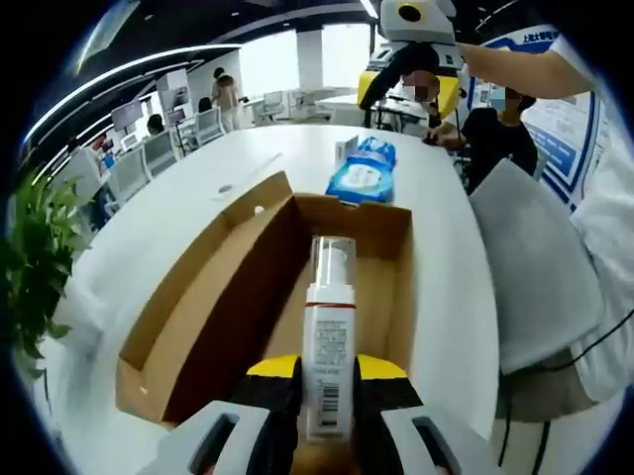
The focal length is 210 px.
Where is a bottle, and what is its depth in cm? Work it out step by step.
Location: (330, 340)
Edge pixels: (302, 339), (354, 340)
Size in pixels = √((354 - 302)² + (340 - 339)²) = 52 px
Physical size ≈ 2.6 cm
Depth = focal length × physical size / size in pixels = 210 × 2.6 / 52 = 10.5 cm
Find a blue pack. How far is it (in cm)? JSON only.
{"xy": [363, 178], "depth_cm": 39.8}
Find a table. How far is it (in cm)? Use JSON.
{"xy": [159, 247], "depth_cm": 34.5}
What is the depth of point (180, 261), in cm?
25.4
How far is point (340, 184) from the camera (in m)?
0.381
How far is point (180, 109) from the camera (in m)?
2.208
